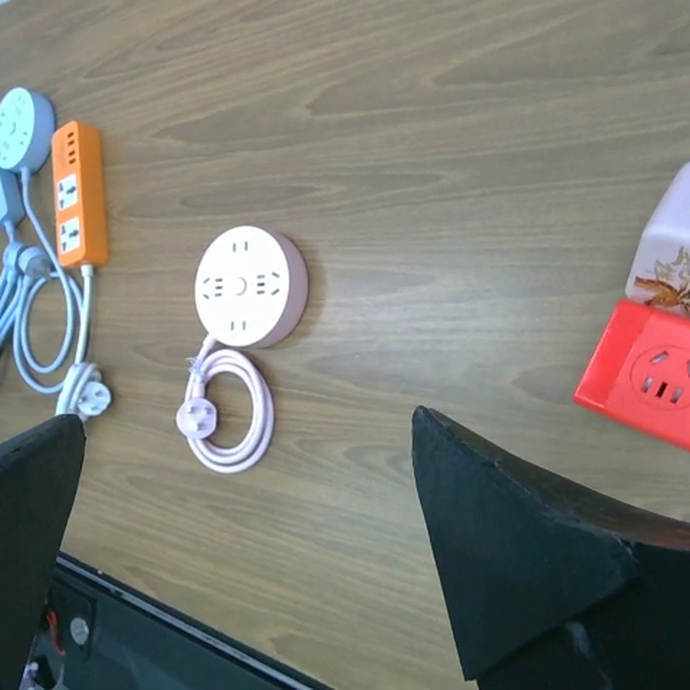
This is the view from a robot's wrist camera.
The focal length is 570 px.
[INFO] the white plug adapter @ <676, 273> left-right relation to gripper: right
